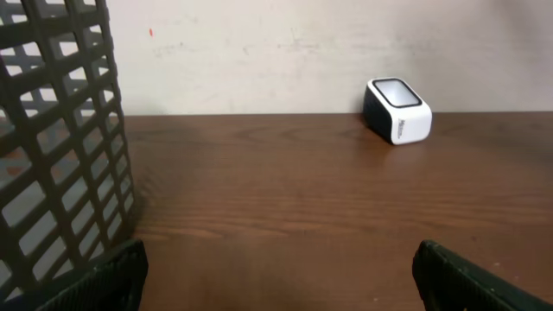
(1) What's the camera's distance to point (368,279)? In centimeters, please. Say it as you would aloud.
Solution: twenty-eight centimetres
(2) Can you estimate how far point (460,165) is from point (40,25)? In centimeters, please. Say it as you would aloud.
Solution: fifty-three centimetres
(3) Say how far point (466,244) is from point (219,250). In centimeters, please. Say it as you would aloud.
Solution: twenty-eight centimetres
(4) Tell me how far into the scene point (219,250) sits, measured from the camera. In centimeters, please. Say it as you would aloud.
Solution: thirty-one centimetres
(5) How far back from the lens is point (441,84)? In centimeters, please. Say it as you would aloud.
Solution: sixty-two centimetres
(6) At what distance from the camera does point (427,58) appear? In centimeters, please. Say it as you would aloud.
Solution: fifty-nine centimetres
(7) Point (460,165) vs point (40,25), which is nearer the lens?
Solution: point (40,25)
